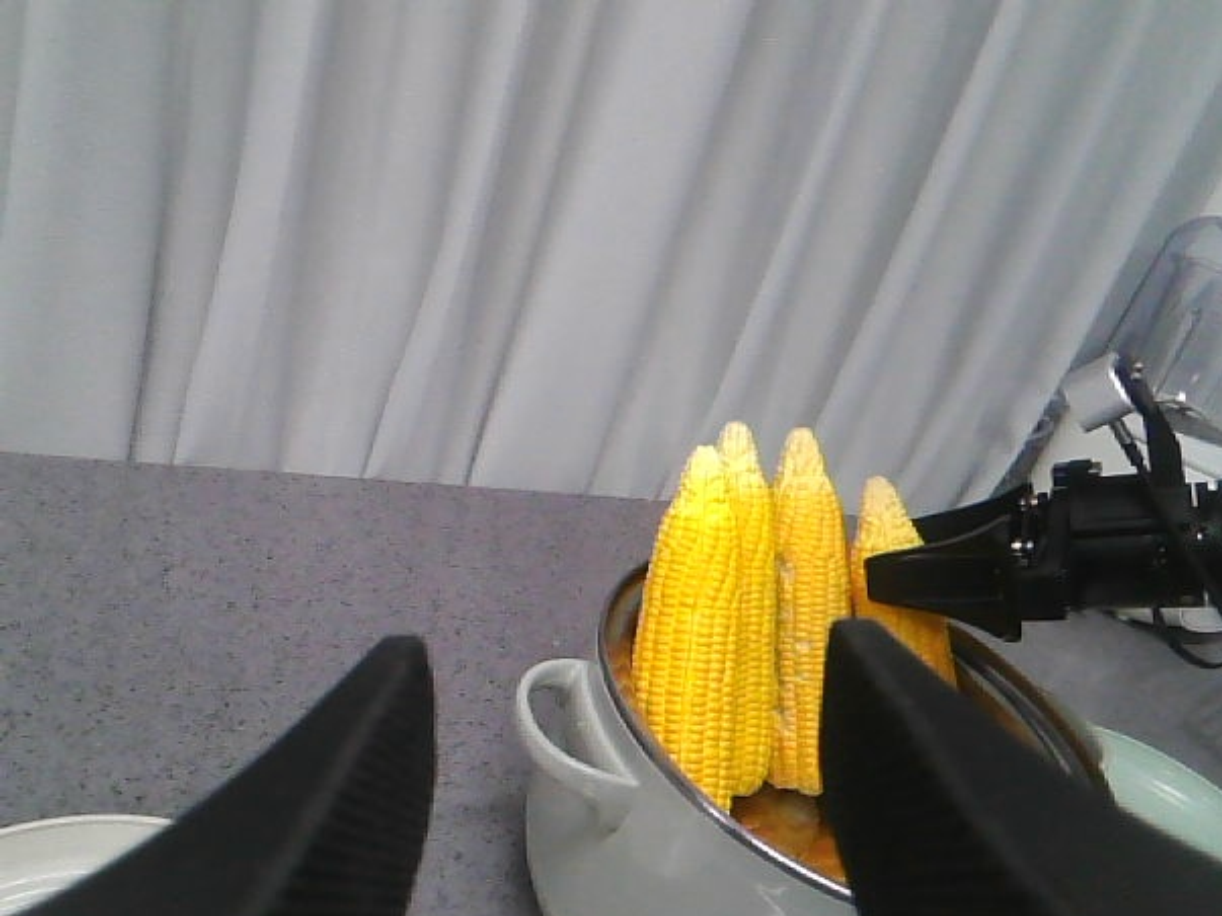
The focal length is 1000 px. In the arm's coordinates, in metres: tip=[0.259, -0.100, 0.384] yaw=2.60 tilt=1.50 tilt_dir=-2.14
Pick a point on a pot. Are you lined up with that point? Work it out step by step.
Pot: pixel (651, 880)
Where the gripper would land if it went straight down: below the image
Offset right in the image ≈ 0.080 m
Offset up in the image ≈ 0.171 m
Image right, in the arm's axes = (cos(yaw), sin(yaw)) = (cos(2.60), sin(2.60)) = (-0.857, 0.516)
Image up, in the arm's axes = (-sin(yaw), cos(yaw)) = (-0.516, -0.857)
Move = offset right · image right + offset up · image up = 0.080 · (-0.857, 0.516) + 0.171 · (-0.516, -0.857) = (-0.157, -0.105) m
Goal = tip + move = (0.259, -0.100) + (-0.157, -0.105) = (0.102, -0.205) m
Length of the move = √((-0.157)² + (-0.105)²) = 0.189 m
Lined up (within 0.02 m)? 0.189 ≥ 0.02, so no
